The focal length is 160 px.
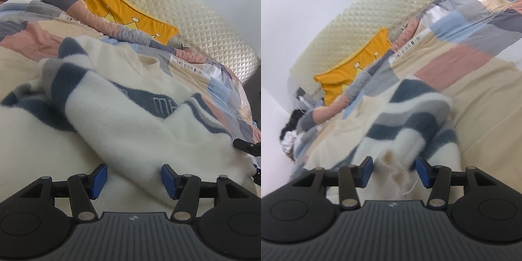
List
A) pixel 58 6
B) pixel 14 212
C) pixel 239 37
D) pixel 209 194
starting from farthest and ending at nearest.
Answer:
pixel 239 37 → pixel 58 6 → pixel 209 194 → pixel 14 212

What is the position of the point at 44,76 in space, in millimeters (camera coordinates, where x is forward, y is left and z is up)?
(196, 121, 75)

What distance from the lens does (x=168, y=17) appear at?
3.036ft

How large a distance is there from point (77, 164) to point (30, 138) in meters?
0.06

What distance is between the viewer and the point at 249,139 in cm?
68.8

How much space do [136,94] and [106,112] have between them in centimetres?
18.4

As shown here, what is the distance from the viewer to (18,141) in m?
0.14

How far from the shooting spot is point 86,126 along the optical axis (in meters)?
0.18

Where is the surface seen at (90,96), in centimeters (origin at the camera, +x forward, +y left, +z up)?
(18.7, 4.7, 4.0)

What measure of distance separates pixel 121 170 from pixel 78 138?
7.0 centimetres

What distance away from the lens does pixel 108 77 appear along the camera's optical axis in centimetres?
34.2

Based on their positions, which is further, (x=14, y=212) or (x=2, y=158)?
(x=2, y=158)

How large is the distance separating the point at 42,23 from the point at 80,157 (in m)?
0.48

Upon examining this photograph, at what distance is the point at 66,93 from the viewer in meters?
0.19

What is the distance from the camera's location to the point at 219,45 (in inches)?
41.43

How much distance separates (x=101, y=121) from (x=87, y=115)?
0.02m

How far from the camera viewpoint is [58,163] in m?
0.16

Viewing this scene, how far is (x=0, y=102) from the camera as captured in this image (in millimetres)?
161

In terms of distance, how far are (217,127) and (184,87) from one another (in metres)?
0.21

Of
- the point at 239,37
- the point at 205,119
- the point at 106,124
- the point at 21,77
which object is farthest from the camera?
the point at 239,37

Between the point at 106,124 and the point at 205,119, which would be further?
the point at 205,119

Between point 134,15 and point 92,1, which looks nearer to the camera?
point 92,1

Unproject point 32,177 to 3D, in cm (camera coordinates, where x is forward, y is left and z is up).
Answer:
(13.5, 9.7, -4.6)
